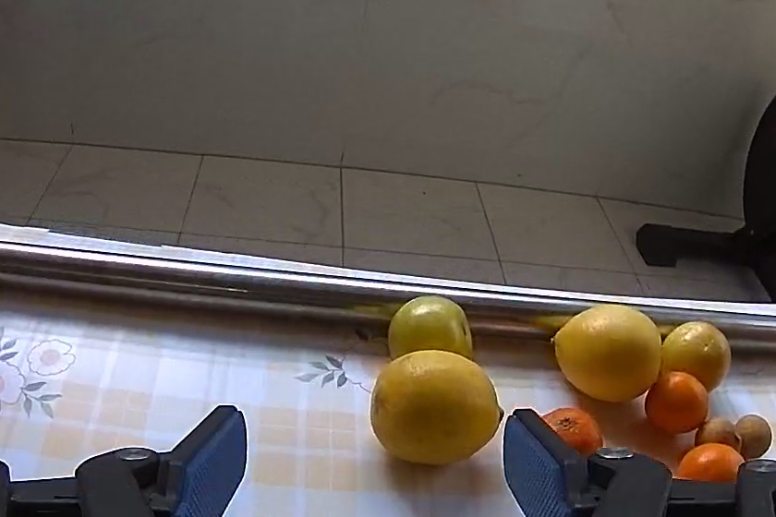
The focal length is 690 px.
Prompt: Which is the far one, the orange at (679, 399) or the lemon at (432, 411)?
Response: The orange

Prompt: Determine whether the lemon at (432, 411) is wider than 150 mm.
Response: No

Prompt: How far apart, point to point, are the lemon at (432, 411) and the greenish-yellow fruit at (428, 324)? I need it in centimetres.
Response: 6.2 cm

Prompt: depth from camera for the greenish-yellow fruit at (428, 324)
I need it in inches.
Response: 14.1 in

